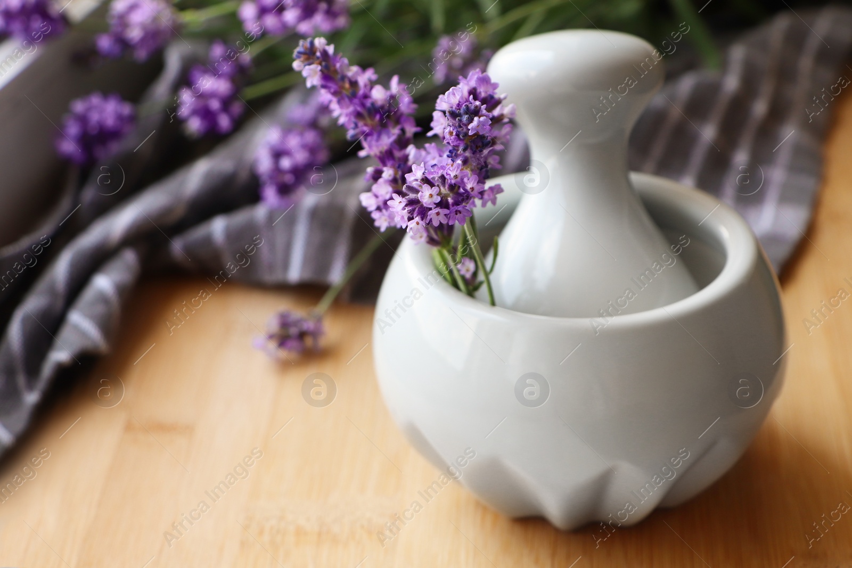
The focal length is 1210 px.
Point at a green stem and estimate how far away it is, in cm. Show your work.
Pixel: (479, 256)
Endpoints: (468, 219), (493, 305)
Span in the image = √((493 − 468)² + (305 − 219)²) = 90 px
Real span ≈ 2.1 cm
Depth = focal length × real span / span in the image = 1210 × 2.1 / 90 = 28.2 cm
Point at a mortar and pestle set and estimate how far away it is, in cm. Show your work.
Pixel: (588, 313)
Endpoints: (578, 525), (598, 31)
Span in the image = √((598 − 578)² + (525 − 31)²) = 494 px
Real span ≈ 12.0 cm
Depth = focal length × real span / span in the image = 1210 × 12.0 / 494 = 29.4 cm
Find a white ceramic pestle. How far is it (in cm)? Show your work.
Pixel: (583, 180)
Endpoints: (573, 30), (590, 316)
Span in the image = √((590 − 573)² + (316 − 30)²) = 287 px
Real span ≈ 7.2 cm
Depth = focal length × real span / span in the image = 1210 × 7.2 / 287 = 30.4 cm
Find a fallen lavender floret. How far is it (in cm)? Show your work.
Pixel: (291, 333)
Endpoints: (255, 342), (322, 327)
Span in the image = √((322 − 255)² + (342 − 327)²) = 69 px
Real span ≈ 2.3 cm
Depth = focal length × real span / span in the image = 1210 × 2.3 / 69 = 40.3 cm
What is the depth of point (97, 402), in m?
0.397
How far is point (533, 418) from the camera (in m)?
0.282
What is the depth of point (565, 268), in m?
0.303
